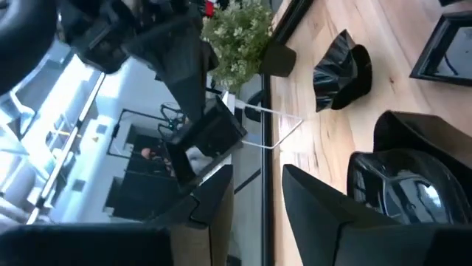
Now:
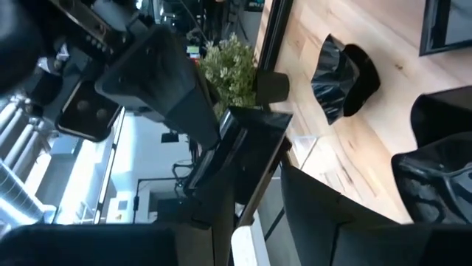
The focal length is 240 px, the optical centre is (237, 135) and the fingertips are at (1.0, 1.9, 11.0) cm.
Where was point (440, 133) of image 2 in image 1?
[393, 145]
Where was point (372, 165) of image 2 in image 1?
[338, 156]
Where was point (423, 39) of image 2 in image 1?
[419, 62]
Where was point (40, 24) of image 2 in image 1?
out of view
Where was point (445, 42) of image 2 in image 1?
[434, 72]
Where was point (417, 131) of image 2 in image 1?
[377, 138]
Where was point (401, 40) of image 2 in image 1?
[402, 56]
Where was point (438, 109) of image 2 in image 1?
[398, 125]
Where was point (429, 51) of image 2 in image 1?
[419, 75]
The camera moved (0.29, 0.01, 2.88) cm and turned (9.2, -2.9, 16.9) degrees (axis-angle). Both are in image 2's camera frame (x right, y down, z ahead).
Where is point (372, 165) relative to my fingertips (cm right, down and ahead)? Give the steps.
Same point in image 1: (338, 156)
Lens distortion: small
Corrected for the turn = (338, 156) rotated by (-9.2, 2.9, -16.9) degrees = (362, 162)
Parallax in x = 362 - 372 = -10 px
Pixels from centre = 362 - 237 = 125 px
Depth = (focal length * move right - pixels from centre * move ahead) / parallax = (240 * 0.29 - 125 * 2.88) / (-10) = (69.6 - 360) / (-10) = -290.4 / (-10) = 29.0 cm
Right of the camera: about 16.5 cm
Down from the camera: about 3.7 cm
Offset = (right, down, depth) - fingertips = (16.5, 3.7, 29.0) - (1.0, 1.9, 11.0) = (15.5, 1.8, 18.0) cm
Between the fingers? no
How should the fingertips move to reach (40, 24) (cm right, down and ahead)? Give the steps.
Same point in image 1: out of view, so can't triangulate
Estimated depth: about 12.7 cm
Right of the camera: about -10.6 cm
Down from the camera: about -5.9 cm
Offset = (right, down, depth) - fingertips = (-10.6, -5.9, 12.7) - (1.0, 1.9, 11.0) = (-11.6, -7.8, 1.7) cm
Between the fingers? no
